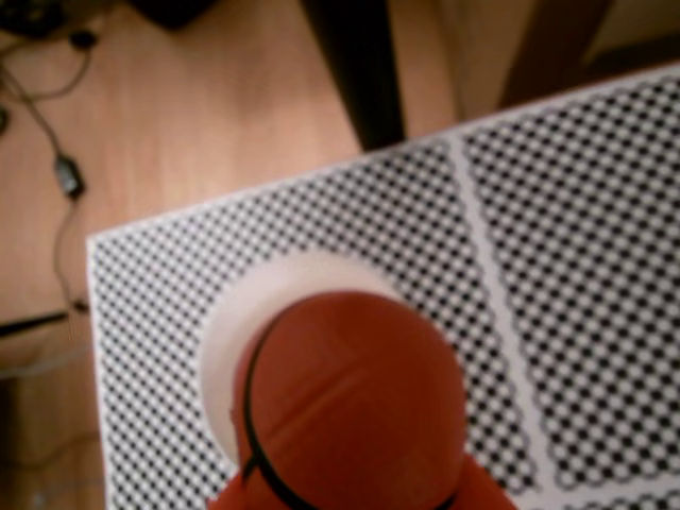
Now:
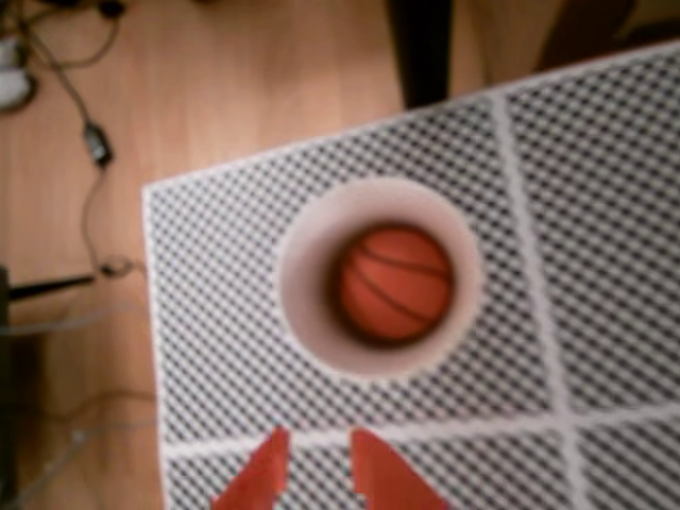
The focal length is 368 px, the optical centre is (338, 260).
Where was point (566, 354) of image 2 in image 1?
[548, 421]
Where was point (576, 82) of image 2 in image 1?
[535, 121]
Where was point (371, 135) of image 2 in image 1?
[326, 180]
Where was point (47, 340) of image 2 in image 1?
[19, 384]
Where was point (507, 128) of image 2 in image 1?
[466, 170]
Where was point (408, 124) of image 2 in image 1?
[364, 168]
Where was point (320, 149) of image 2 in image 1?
[273, 195]
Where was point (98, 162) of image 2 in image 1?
[70, 194]
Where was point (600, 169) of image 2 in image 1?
[570, 213]
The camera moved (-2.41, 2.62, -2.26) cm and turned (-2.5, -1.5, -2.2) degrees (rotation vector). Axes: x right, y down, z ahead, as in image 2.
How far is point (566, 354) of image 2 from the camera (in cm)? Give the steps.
Same point in image 1: (548, 421)
Lens distortion: small
With the camera's turn undone = (548, 421) rotated by (2.5, 1.5, 2.2) degrees = (551, 413)
Shift in y = 413 - 354 = 59 px
Pixels from centre = 413 - 260 = 153 px
Depth = (focal length · move down - pixels from centre · move ahead) / shift = (368 · 2.62 - 153 · (-2.26)) / 59 = (964.16 - (-345.78)) / 59 = 1309.94 / 59 = 22.2 cm
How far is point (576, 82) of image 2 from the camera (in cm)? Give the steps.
Same point in image 1: (535, 121)
Lens distortion: small
With the camera's turn undone = (535, 121) rotated by (2.5, 1.5, 2.2) degrees = (557, 108)
Shift in y = 108 - 82 = 26 px
Pixels from centre = 108 - 260 = -152 px
Depth = (focal length · move down - pixels from centre · move ahead) / shift = (368 · 2.62 - (-152) · (-2.26)) / 26 = (964.16 - 343.52) / 26 = 620.64 / 26 = 23.9 cm
